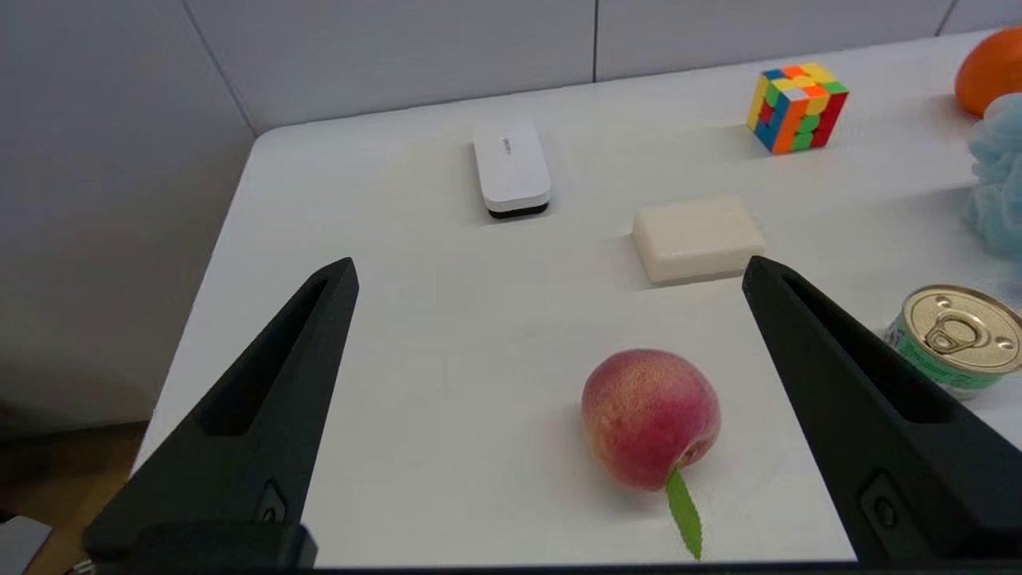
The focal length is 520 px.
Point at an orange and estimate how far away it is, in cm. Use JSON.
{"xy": [990, 72], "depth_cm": 45.7}
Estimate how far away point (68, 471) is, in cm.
114.7
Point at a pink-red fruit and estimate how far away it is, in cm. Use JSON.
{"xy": [651, 416], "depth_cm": 25.5}
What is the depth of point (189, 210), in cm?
67.4
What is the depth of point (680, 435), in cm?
25.4
